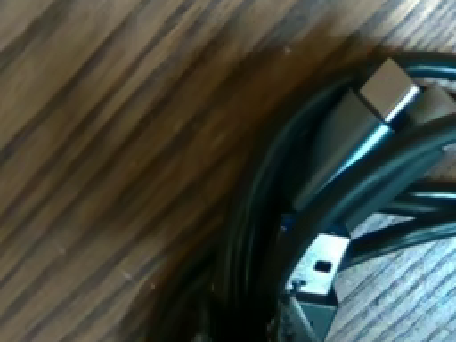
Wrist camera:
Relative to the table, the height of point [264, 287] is 2.1 centimeters.
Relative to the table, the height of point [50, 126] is 0.0 centimeters.
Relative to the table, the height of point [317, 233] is 1.8 centimeters.
